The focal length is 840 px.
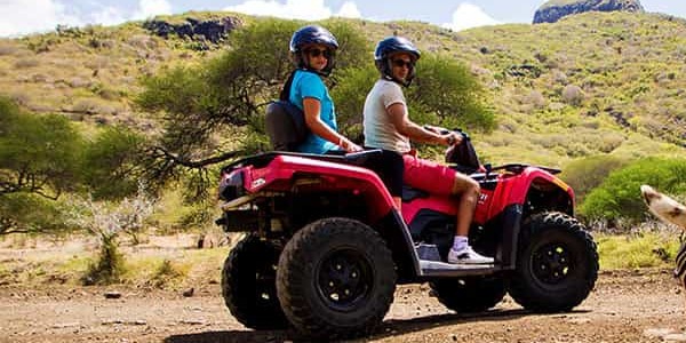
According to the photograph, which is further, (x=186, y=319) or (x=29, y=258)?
(x=29, y=258)

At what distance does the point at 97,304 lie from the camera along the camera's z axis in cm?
1056

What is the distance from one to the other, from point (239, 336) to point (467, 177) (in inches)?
89.3

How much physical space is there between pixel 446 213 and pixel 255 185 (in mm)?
1855

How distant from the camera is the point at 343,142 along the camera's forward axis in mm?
6457

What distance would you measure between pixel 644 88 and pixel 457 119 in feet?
186

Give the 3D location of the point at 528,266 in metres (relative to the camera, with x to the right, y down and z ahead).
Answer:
(1.61, 0.83, 7.27)

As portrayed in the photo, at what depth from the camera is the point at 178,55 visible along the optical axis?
7844cm

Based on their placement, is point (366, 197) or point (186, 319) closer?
point (366, 197)

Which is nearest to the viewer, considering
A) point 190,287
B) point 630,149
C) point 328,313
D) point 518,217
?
point 328,313

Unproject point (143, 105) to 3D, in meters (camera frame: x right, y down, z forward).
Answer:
(-5.90, -1.94, 24.83)

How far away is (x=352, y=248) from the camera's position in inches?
233

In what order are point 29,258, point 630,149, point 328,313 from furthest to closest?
point 630,149
point 29,258
point 328,313

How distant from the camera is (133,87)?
68125mm

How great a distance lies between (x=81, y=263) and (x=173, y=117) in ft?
32.2

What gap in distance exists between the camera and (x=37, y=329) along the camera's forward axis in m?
7.54

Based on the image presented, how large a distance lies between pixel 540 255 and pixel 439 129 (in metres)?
1.42

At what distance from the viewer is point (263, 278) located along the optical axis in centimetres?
701

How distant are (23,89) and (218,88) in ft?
141

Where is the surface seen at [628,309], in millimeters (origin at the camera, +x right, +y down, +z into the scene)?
(2612, 1262, 7688)

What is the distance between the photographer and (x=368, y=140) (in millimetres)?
6930

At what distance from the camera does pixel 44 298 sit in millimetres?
11484

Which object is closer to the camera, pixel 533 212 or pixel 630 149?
pixel 533 212
